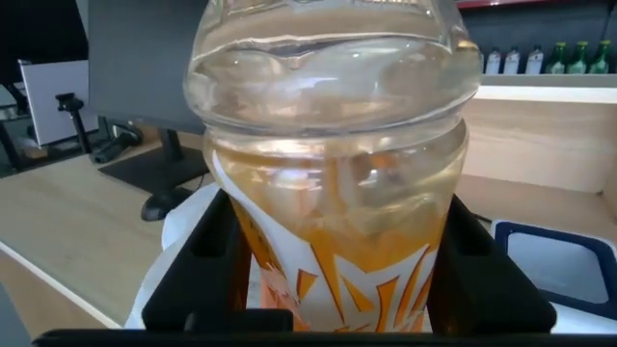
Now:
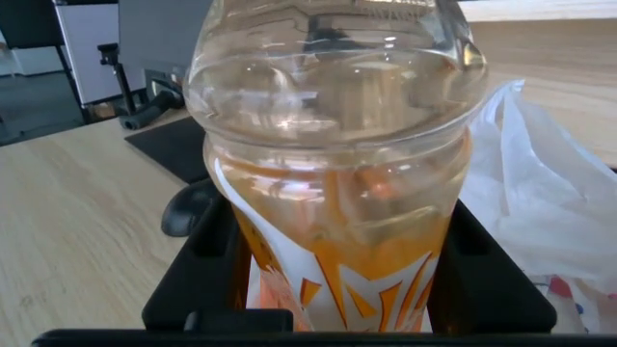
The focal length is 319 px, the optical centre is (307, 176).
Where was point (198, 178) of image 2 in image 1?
[163, 188]
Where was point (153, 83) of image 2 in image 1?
[114, 126]
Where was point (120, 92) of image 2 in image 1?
[76, 133]
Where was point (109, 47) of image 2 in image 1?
[66, 96]
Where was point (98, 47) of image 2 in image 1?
[56, 97]
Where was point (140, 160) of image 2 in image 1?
[114, 183]
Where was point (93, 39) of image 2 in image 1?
[51, 90]
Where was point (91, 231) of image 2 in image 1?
[93, 225]
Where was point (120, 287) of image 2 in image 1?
[123, 247]
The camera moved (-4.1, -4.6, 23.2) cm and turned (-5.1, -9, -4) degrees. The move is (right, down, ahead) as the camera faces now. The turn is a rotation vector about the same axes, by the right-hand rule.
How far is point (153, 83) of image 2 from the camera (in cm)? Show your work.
Same point in image 1: (114, 126)
Lens distortion: small
Without the rotation = (114, 126) rotated by (5.1, 9, 4) degrees = (179, 90)
Parallax in x = 179 - 153 = 26 px
Pixels from centre = 179 - 307 = -128 px
Depth = (focal length * move right - pixels from centre * move ahead) / parallax = (319 * (-4.1) - (-128) * 23.2) / 26 = (-1307.9 - (-2969.6)) / 26 = 1661.7 / 26 = 63.9 cm
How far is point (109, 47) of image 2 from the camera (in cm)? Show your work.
Same point in image 1: (66, 96)
Lens distortion: small
Without the rotation = (66, 96) rotated by (5.1, 9, 4) degrees = (138, 60)
Parallax in x = 138 - 109 = 29 px
Pixels from centre = 138 - 307 = -169 px
Depth = (focal length * move right - pixels from centre * move ahead) / parallax = (319 * (-4.1) - (-169) * 23.2) / 29 = (-1307.9 - (-3920.8)) / 29 = 2612.9 / 29 = 90.1 cm
